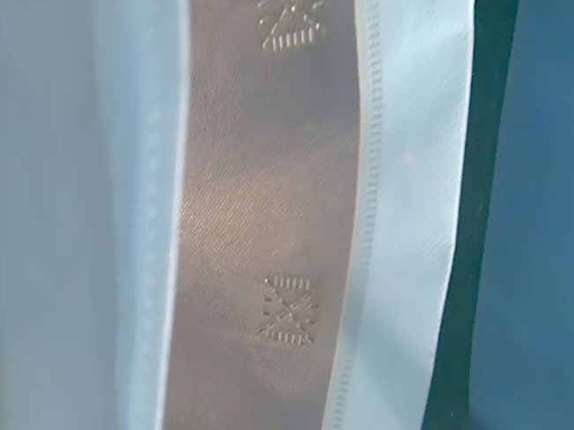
**How far from the camera would you say the spot at (330, 409) is, in cm? No need to be exact. Say it as you would aloud.**
twenty-one centimetres

**what is distance of the spot at (327, 359) to the camera
Use cm. No need to be exact. Say it as you would aloud.**
twenty-two centimetres

**Figure out whether the spot at (418, 40) or the spot at (474, 318) is nearer the camera.**
the spot at (418, 40)

**I want to know how far the spot at (531, 426) is from the camera. Use cm. No need to be exact. Say it as you would aloud.**
seventy-one centimetres

**How much distance lies between the spot at (327, 359) and the spot at (545, 158), point to point, in cm? No need to be exact. Say it as you would aloud.**
fifty-five centimetres

**Say the depth of the spot at (545, 158). Use cm. No need to be exact. Say it as you would aloud.**
seventy-one centimetres

**At what distance from the camera does the spot at (511, 204) appear, in cm? No need to be exact. Say it as you would aloud.**
seventy-three centimetres

